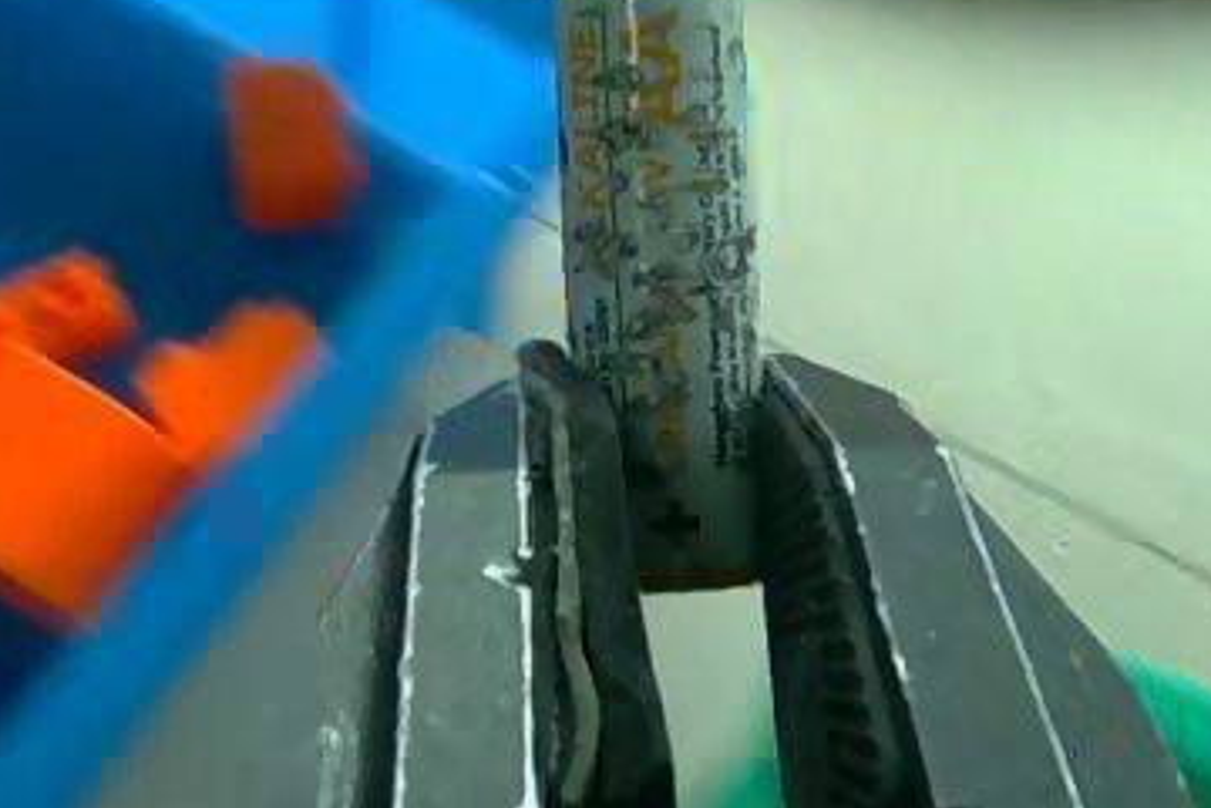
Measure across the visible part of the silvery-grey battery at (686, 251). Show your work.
Real size ≈ 1.3 cm
Endpoints: (567, 256), (755, 249)
Apparent size = sqrt((755 - 567)^2 + (256 - 249)^2) = 188 px
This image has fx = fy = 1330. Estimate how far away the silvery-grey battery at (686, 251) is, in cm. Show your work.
Depth = focal length * real size / apparent size = 1330 * 1.3 / 188 = 9.2 cm
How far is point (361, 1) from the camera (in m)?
0.238
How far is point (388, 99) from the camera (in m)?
0.251
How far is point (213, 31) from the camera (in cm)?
26.7
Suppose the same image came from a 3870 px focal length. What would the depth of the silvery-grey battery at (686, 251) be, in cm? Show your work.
Depth = focal length * real size / apparent size = 3870 * 1.3 / 188 = 26.8 cm
